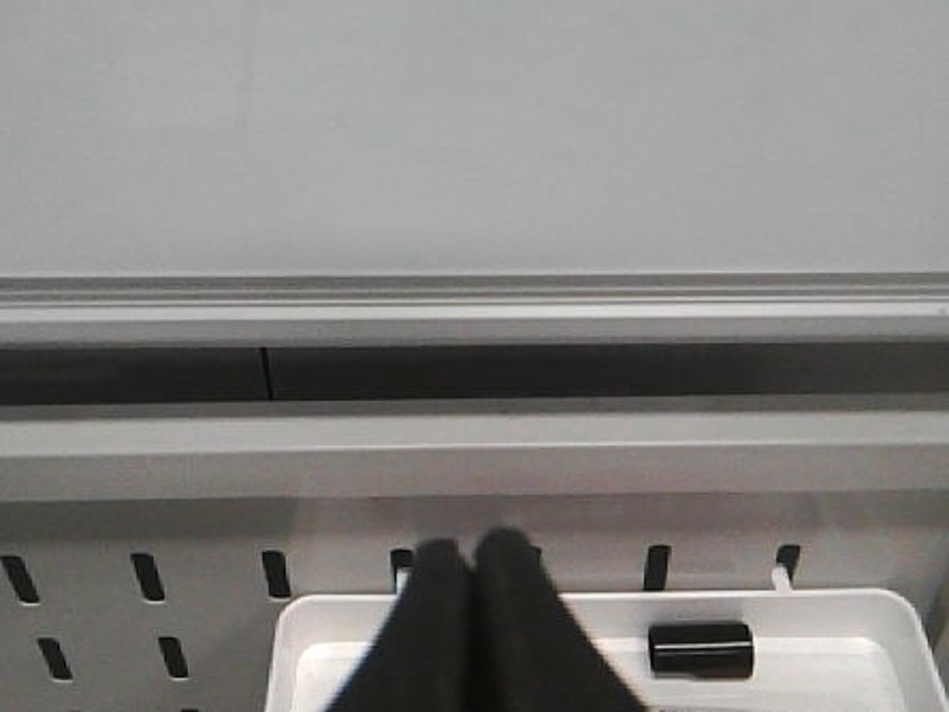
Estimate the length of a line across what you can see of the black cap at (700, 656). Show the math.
Physical size ≈ 2.0 cm
Edge pixels: (700, 621), (700, 678)
Size in the image = 678 − 621 = 57 px
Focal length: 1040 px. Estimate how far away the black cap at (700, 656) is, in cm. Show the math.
Depth = focal length × physical size / size in the image = 1040 × 2.0 / 57 = 36.5 cm
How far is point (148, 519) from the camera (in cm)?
35.5
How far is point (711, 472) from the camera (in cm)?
33.7
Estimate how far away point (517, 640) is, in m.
0.089
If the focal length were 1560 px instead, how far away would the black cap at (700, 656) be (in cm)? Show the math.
Depth = focal length × physical size / size in the image = 1560 × 2.0 / 57 = 54.7 cm
